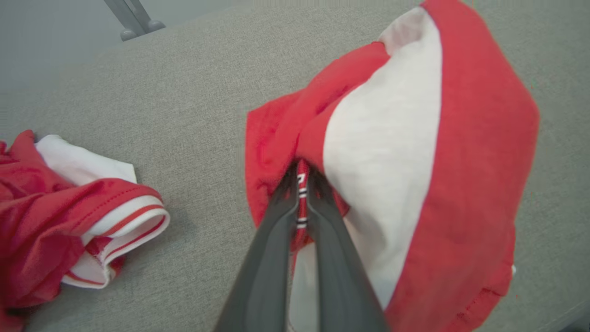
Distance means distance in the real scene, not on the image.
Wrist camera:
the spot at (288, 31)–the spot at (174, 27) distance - 15.0 cm
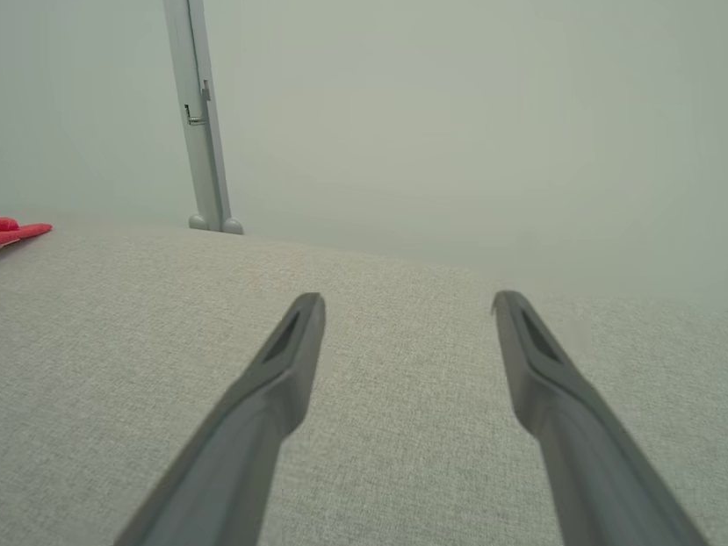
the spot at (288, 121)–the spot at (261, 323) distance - 49.1 cm
